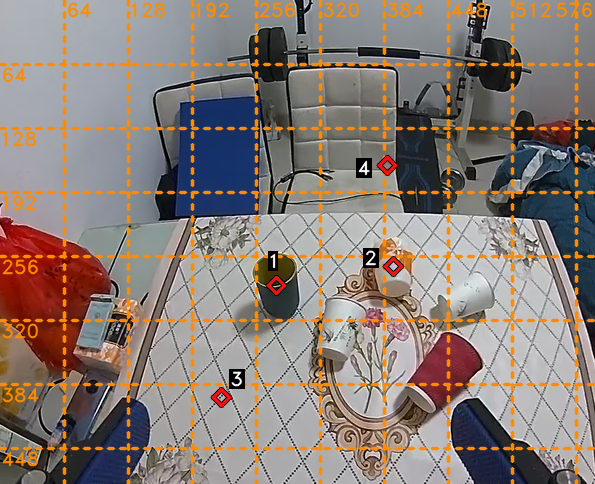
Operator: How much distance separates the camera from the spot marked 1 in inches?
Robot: approximately 25.0 inches
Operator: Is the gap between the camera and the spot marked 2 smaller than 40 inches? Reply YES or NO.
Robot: YES
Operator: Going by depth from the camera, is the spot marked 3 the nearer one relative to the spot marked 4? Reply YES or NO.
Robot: YES
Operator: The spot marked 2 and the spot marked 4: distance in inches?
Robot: approximately 34.4 inches
